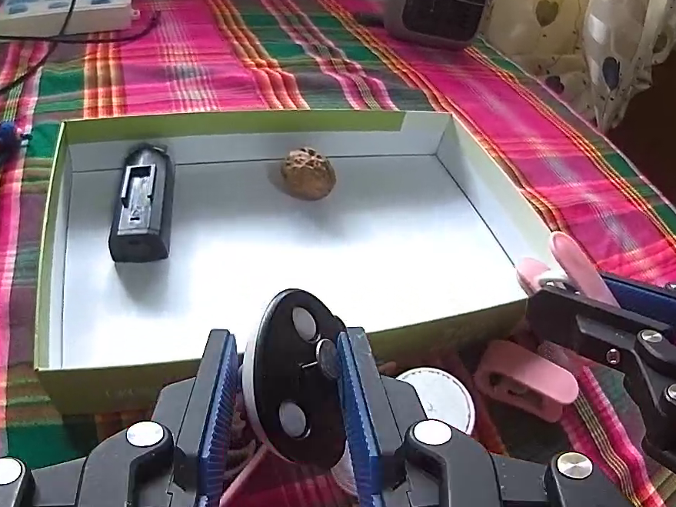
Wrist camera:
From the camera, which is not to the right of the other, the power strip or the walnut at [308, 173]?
the power strip
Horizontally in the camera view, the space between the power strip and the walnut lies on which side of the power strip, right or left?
right
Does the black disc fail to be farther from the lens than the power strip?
yes
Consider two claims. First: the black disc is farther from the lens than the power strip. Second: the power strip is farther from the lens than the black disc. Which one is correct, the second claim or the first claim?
the second claim
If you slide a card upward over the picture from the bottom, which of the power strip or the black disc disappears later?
the power strip
